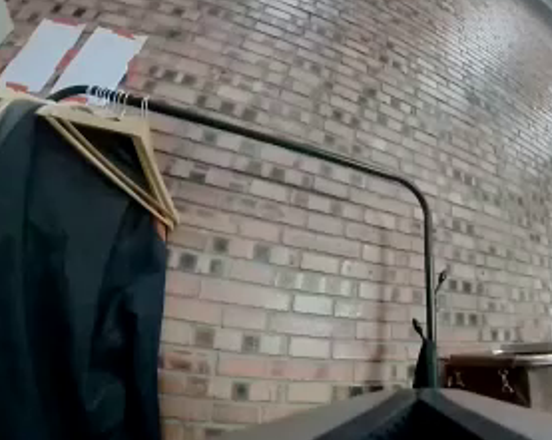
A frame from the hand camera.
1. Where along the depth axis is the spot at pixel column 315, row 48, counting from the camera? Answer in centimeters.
About 123.5 cm.
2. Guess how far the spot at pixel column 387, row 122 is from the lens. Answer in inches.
About 46.0 in.
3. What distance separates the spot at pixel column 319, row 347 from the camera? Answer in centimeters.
About 84.1 cm.
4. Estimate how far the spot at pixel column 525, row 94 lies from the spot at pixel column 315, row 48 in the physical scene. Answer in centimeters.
About 159.7 cm.
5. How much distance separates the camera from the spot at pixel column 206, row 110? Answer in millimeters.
About 1043 mm.
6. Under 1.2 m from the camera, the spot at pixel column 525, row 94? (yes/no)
No.
